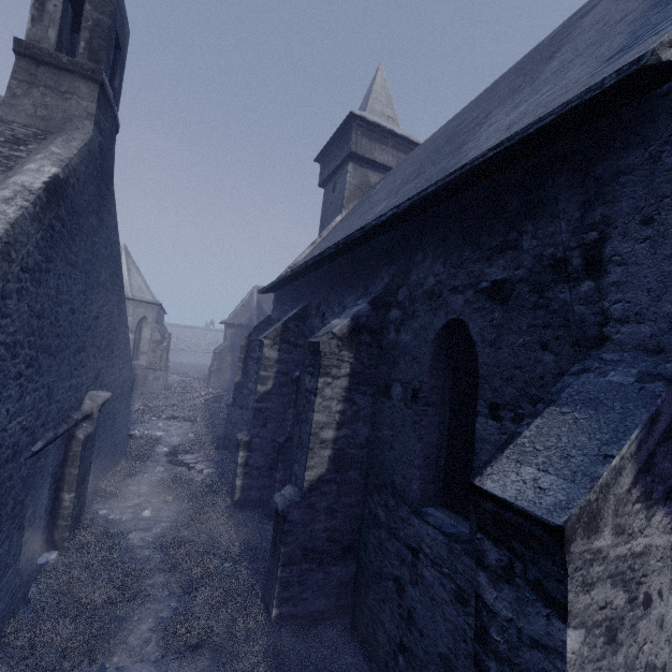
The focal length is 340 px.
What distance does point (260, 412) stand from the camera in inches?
381

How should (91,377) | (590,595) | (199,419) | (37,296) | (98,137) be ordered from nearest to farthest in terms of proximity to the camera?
(590,595) < (37,296) < (98,137) < (91,377) < (199,419)

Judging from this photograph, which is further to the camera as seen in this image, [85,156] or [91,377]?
[91,377]

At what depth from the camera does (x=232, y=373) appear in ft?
116

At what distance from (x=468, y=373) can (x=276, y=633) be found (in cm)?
510

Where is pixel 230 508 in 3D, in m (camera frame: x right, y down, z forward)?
(-2.82, 4.59, 9.17)

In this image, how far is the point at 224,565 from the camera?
24.1 feet

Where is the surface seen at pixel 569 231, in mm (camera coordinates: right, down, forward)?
(2234, -1003, 3284)

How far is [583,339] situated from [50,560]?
9560mm

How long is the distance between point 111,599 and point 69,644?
3.67ft

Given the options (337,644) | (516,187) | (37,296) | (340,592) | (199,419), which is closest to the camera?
(516,187)

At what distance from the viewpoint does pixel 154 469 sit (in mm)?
12384

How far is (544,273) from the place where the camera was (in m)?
3.46

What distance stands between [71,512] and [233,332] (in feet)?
95.6

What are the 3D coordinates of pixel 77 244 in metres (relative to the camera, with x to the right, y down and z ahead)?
(-4.63, -1.65, 6.15)

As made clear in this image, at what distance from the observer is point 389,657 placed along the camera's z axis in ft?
16.2

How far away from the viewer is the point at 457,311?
178 inches

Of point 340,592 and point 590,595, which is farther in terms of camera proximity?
point 340,592

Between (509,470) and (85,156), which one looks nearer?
(509,470)

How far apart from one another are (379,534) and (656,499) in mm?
4175

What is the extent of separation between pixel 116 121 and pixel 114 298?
429cm

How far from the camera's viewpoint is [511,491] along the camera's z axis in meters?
2.18

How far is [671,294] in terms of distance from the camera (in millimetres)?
2526
